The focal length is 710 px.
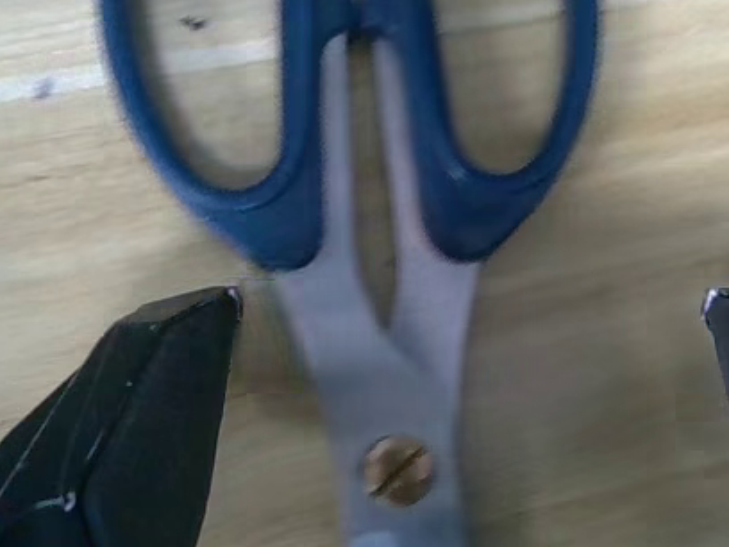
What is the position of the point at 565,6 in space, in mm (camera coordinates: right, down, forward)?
(33, -45, 113)

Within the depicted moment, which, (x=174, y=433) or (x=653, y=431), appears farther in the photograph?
(x=653, y=431)

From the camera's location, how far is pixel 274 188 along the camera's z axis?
101mm

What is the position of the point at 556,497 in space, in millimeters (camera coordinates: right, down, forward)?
(30, 35, 110)

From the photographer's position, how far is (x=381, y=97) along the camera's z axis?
4.48 inches

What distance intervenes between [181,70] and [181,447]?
0.063 metres

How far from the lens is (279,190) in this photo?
0.101 metres

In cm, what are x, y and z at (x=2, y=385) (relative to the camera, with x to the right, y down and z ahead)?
(-5.6, 1.7, 11.3)

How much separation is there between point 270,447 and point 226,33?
0.067 meters

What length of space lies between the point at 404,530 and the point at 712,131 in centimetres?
8.5

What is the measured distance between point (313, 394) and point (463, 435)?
0.080ft

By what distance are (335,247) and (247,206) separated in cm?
1.6

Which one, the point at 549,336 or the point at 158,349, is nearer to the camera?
the point at 158,349

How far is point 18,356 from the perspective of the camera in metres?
0.114

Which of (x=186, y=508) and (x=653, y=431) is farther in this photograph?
(x=653, y=431)

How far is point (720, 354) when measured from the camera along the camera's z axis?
9.7 cm

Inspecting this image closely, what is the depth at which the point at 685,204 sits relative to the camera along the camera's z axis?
0.117 m

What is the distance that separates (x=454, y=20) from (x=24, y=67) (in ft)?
0.232

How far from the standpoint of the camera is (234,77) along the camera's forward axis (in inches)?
4.54

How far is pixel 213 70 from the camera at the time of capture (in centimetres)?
11.6

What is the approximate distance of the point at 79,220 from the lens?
0.378 ft
